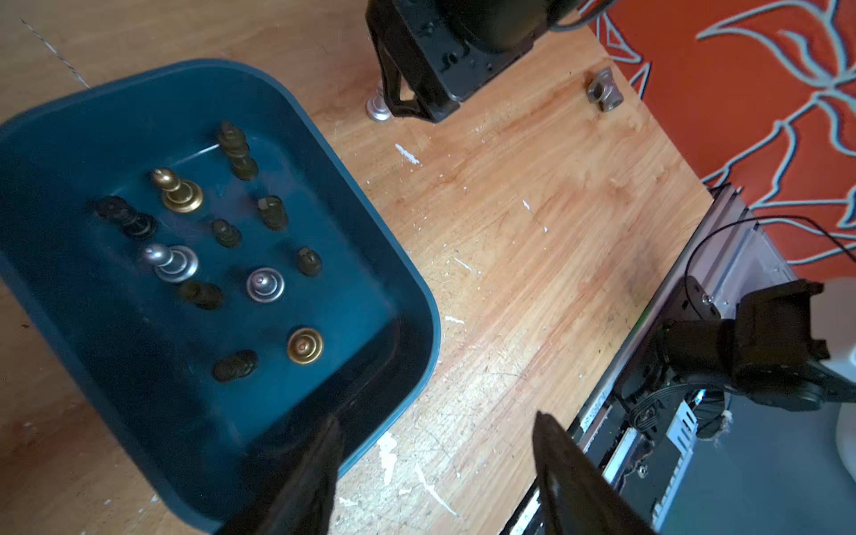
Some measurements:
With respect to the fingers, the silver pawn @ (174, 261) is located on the left.
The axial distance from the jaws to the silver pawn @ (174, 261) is 0.114 meters.
